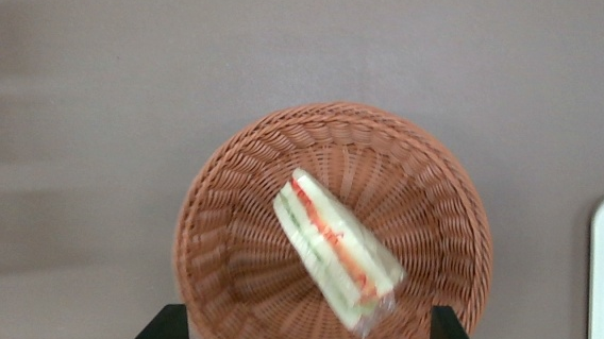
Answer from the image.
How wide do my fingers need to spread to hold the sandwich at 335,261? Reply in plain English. The real width of the sandwich at 335,261 is roughly 0.059 m.
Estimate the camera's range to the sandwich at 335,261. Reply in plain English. The distance between the camera and the sandwich at 335,261 comes out to 0.326 m.
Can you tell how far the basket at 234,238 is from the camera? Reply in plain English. The depth at the basket at 234,238 is 0.420 m.
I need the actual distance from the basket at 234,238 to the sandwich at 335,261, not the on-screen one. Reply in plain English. From the basket at 234,238 to the sandwich at 335,261 it is 0.140 m.
